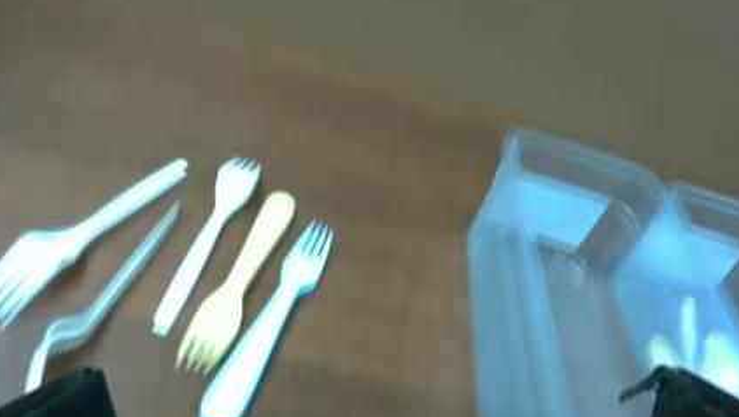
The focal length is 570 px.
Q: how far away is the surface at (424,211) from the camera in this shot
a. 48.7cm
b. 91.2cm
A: a
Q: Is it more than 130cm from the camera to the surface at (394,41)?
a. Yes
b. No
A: b
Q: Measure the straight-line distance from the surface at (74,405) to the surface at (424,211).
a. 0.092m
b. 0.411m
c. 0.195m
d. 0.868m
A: b
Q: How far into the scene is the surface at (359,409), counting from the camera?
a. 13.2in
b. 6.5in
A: a
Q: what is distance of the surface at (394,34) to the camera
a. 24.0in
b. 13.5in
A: a
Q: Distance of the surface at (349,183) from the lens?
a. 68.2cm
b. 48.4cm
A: b
